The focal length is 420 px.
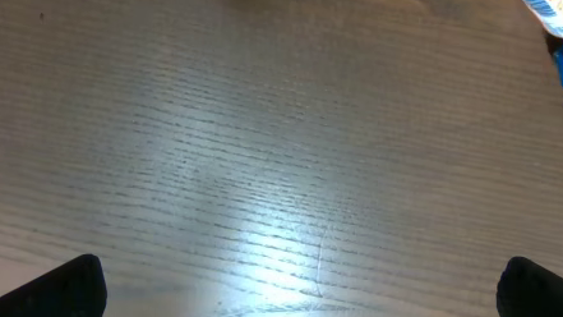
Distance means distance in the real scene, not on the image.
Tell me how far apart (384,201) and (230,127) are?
0.099m

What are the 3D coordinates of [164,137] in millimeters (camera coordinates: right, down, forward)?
(-63, -12, 225)

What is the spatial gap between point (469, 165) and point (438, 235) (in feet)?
0.156

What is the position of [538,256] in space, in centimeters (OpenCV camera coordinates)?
(16.3, 6.2, 25.9)

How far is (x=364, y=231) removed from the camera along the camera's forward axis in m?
0.249

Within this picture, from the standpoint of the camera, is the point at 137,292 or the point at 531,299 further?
the point at 137,292

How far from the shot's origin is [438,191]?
0.790 feet

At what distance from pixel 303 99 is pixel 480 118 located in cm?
10.0

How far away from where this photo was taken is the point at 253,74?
21.4 cm

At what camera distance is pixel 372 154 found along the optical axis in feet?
0.759

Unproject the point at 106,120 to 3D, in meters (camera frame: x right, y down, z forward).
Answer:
(-0.092, -0.020, 0.221)

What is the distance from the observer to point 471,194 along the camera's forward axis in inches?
9.54

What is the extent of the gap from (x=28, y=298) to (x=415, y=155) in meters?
0.199

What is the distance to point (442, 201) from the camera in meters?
0.243

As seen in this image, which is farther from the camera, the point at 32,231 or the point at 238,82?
the point at 32,231

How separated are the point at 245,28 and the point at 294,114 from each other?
0.051 m

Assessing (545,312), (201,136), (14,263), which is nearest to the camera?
(545,312)

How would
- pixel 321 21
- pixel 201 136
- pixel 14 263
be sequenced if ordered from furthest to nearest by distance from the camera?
pixel 14 263 → pixel 201 136 → pixel 321 21

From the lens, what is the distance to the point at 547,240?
0.255 meters

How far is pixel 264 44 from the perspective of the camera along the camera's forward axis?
0.208 m

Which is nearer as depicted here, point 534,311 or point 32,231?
point 534,311

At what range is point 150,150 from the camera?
22.8cm
